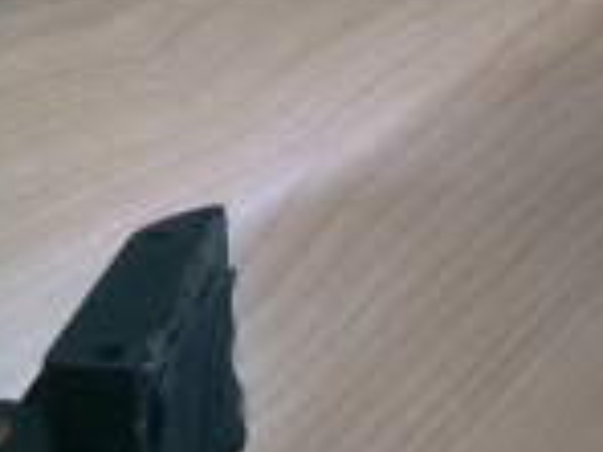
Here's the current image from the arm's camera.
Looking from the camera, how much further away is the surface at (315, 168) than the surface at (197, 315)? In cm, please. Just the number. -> 14.3
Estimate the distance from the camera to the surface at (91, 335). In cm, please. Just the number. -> 7.8
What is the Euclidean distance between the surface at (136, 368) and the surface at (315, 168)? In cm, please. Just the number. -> 16.0
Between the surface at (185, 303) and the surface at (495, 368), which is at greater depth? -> surface at (495, 368)
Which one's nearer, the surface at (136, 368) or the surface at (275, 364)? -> surface at (136, 368)
